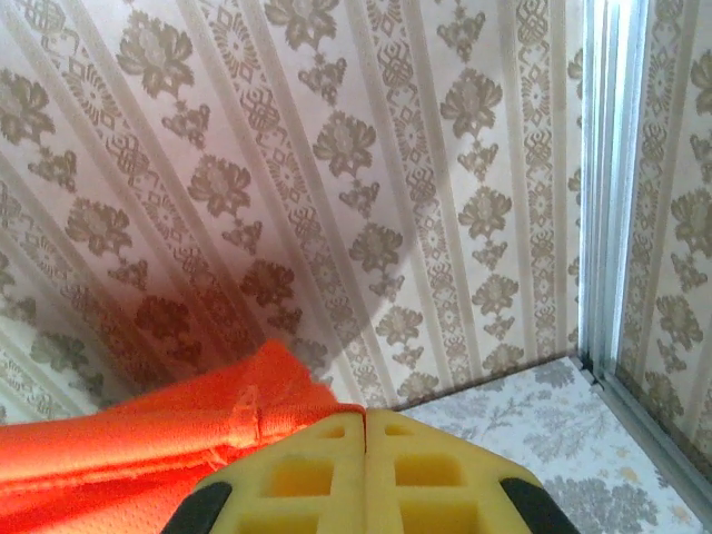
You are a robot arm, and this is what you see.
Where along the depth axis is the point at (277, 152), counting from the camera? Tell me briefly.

45.6 cm from the camera.

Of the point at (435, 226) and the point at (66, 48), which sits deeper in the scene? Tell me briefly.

the point at (435, 226)

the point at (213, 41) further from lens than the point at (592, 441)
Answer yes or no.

no

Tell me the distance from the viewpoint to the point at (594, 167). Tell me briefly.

Roughly 50.5 cm.

